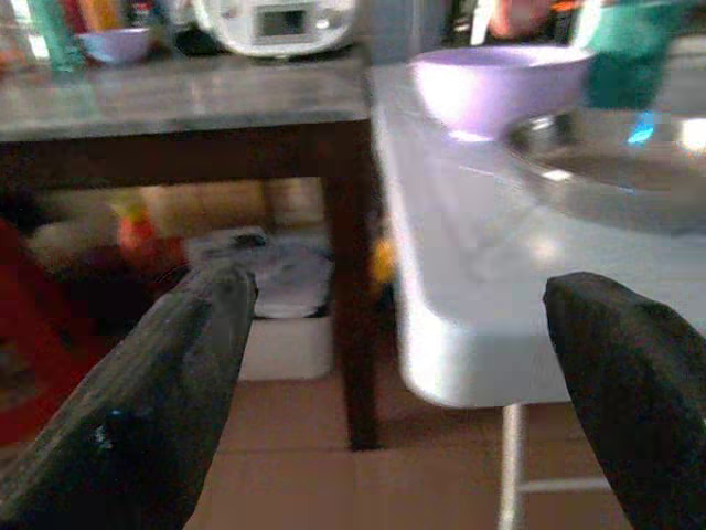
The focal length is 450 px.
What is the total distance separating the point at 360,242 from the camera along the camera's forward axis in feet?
2.103

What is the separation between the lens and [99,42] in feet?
2.946

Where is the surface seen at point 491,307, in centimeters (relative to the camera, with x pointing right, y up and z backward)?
(5.5, -1.9, -18.0)

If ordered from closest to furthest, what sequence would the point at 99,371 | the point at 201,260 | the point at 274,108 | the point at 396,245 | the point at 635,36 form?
the point at 99,371 → the point at 396,245 → the point at 635,36 → the point at 274,108 → the point at 201,260

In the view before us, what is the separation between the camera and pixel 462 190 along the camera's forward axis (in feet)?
0.962

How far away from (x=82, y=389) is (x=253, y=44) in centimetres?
88.0

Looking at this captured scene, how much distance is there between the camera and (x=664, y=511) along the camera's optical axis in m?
0.065

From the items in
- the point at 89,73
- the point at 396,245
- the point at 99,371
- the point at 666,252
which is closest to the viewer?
the point at 99,371

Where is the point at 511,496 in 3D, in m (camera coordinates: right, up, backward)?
(0.242, -0.365, -0.691)

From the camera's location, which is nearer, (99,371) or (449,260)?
(99,371)

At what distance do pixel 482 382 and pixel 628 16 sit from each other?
341 mm

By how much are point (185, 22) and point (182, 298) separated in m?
1.134

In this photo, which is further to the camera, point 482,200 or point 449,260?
point 482,200

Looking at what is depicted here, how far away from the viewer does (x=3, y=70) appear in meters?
0.900

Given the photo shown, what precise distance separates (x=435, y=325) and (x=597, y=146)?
217 millimetres

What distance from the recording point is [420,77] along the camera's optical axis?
15.14 inches

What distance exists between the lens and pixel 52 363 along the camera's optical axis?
91.9 cm

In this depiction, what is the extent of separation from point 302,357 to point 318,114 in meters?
0.647

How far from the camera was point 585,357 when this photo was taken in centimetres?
8.5

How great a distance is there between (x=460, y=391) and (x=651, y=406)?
11.8cm

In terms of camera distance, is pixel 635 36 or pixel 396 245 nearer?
pixel 396 245

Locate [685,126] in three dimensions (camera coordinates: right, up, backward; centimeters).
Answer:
(22.1, 8.9, -29.9)

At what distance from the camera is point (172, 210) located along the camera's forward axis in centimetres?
109.7
